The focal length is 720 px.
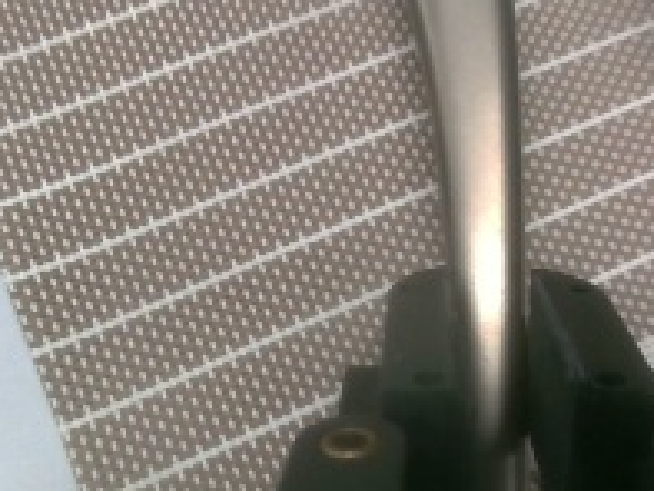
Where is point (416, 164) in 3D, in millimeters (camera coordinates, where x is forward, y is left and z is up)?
(122, -15, 14)

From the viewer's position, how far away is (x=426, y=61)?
108mm

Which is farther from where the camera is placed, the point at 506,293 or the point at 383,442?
the point at 506,293

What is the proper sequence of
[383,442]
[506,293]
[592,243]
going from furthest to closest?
[592,243] > [506,293] > [383,442]

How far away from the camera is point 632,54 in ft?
0.41

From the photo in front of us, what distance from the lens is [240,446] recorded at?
0.11 metres

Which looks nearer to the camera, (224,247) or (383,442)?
(383,442)

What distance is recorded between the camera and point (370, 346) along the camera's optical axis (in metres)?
0.11

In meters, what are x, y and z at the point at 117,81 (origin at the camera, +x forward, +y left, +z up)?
(0.129, 0.035, 0.028)

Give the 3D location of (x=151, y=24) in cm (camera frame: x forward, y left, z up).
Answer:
(13.1, 3.0, 3.8)

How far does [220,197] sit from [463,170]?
0.144ft

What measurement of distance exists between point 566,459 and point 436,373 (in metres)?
0.02

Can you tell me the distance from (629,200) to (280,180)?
0.06 metres

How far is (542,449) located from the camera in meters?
0.08

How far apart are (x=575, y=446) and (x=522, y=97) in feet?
0.23

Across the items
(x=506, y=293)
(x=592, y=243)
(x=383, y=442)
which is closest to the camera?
(x=383, y=442)

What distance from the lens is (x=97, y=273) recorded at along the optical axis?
12.1 centimetres

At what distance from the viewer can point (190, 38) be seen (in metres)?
0.13

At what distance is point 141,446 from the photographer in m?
0.11

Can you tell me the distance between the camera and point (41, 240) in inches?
4.84

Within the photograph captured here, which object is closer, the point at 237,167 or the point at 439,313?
the point at 439,313

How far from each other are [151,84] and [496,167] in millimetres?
64

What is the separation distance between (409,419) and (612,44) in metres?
0.09
